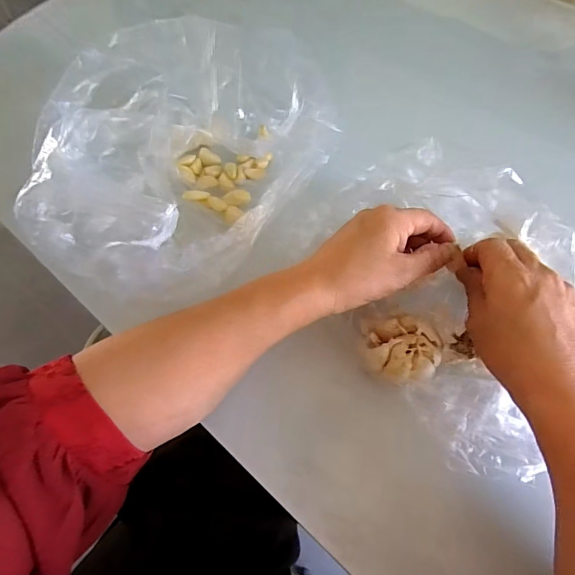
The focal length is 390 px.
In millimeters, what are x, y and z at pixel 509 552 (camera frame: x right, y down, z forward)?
(142, 171, 246)

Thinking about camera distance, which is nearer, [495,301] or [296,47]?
[495,301]

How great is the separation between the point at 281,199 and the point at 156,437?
0.206m

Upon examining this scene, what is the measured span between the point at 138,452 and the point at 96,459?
0.027 meters

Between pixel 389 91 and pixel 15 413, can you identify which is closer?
pixel 15 413

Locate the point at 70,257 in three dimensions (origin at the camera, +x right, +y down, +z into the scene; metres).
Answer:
(-0.169, -0.023, 0.306)

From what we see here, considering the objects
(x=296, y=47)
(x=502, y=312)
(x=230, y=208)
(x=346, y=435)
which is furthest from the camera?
(x=296, y=47)

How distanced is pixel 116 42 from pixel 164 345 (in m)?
0.274

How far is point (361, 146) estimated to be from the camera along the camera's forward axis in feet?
2.209

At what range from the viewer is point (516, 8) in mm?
640

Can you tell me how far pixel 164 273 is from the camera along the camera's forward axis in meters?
0.283

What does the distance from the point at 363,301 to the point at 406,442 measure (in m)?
0.112

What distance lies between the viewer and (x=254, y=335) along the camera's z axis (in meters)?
0.254

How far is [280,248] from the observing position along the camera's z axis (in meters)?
0.344

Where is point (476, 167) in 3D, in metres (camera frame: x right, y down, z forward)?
(0.320, -0.201, 0.680)

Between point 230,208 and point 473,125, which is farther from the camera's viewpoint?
point 473,125

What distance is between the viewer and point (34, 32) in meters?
0.522

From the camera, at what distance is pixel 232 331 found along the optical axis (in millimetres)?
252

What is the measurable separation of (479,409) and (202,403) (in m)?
0.197

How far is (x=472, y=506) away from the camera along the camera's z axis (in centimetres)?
26.2

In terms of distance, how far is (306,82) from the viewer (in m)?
0.618

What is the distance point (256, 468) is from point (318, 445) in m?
0.047

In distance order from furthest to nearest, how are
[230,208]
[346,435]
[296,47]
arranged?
[296,47] > [230,208] > [346,435]
